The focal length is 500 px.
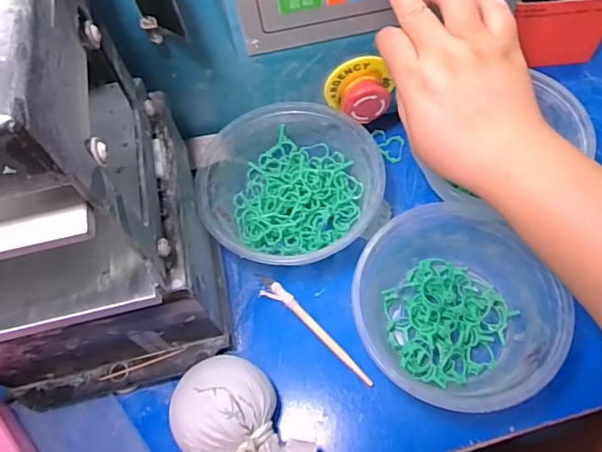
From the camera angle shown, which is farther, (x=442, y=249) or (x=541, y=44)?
(x=541, y=44)

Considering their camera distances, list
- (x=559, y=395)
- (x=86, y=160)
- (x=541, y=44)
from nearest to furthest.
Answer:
1. (x=86, y=160)
2. (x=559, y=395)
3. (x=541, y=44)

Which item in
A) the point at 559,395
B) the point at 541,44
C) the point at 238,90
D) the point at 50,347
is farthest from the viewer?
the point at 541,44

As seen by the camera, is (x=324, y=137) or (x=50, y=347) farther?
(x=324, y=137)

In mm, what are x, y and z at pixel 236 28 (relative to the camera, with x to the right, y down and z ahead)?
(-43, -132, 340)

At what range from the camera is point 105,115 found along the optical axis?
29.5cm

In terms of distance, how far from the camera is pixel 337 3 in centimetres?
33.3

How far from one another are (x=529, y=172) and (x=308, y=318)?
18.9 centimetres

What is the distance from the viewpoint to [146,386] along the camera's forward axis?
36.9 cm

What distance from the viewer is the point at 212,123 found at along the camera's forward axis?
40.9 centimetres

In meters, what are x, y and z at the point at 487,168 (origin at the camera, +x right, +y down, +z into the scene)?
(0.104, -0.032, 0.275)

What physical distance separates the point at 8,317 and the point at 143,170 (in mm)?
92

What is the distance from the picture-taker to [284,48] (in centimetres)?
35.7

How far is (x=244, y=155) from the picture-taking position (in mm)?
415

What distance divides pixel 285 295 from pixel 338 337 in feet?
0.168

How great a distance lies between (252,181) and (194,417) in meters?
0.191

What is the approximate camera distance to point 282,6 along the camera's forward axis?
329 mm

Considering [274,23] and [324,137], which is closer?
[274,23]

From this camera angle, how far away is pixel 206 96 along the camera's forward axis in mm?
383

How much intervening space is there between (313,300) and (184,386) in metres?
0.113

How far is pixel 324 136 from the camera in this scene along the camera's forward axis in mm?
412

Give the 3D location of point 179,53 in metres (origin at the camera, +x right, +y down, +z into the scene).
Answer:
(-0.080, -0.115, 0.341)

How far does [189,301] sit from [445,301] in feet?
0.591
